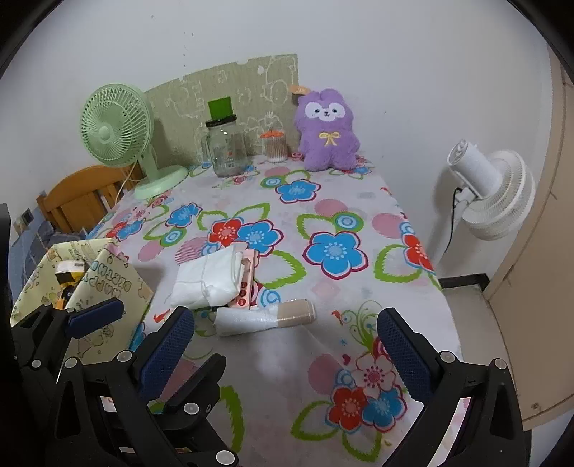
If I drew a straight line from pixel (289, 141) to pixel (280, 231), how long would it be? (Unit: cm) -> Somewhere around 36.0 centimetres.
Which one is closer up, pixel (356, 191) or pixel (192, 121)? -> That would be pixel (356, 191).
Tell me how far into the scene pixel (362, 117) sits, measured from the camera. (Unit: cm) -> 49.1 centimetres.
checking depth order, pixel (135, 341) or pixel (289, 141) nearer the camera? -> That would be pixel (135, 341).
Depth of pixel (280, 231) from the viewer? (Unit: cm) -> That's 31.3 centimetres.
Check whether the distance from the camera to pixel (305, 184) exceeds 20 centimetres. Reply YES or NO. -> YES
